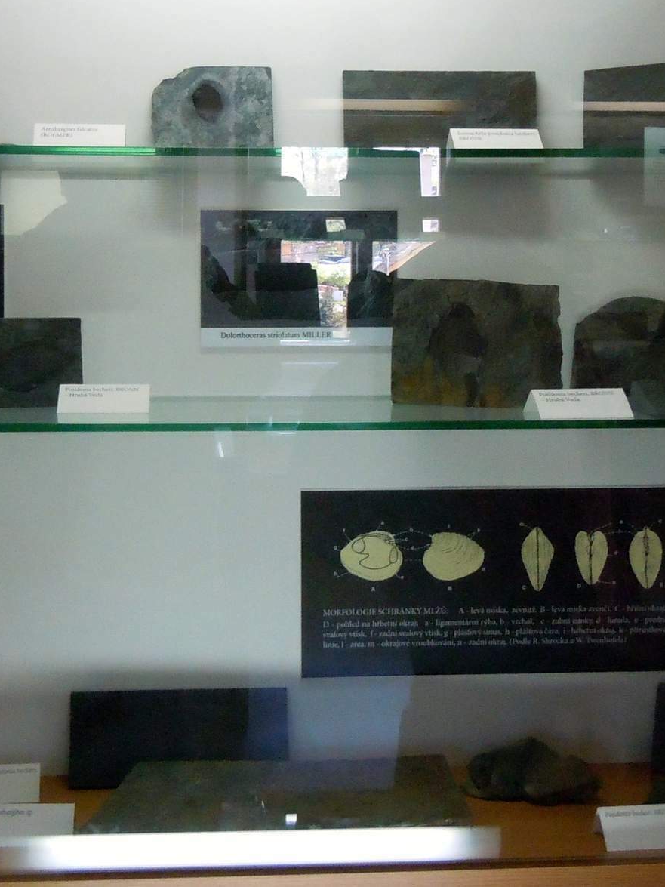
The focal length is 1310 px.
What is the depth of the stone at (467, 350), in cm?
132.7
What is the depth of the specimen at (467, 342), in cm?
132.7
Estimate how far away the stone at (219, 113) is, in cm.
117.4
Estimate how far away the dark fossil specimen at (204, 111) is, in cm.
117.4
